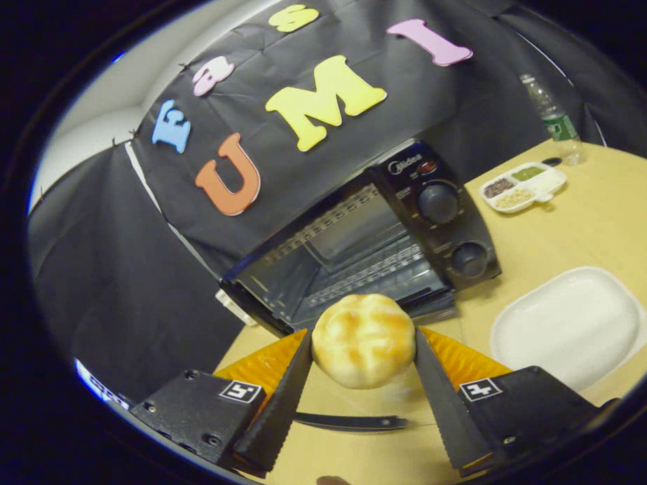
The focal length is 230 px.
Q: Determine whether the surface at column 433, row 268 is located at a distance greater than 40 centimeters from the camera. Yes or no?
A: No.
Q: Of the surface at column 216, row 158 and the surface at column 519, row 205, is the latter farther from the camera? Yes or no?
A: No.
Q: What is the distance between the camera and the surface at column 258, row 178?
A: Approximately 78.6 centimeters.
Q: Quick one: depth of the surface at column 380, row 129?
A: Approximately 58.4 centimeters.
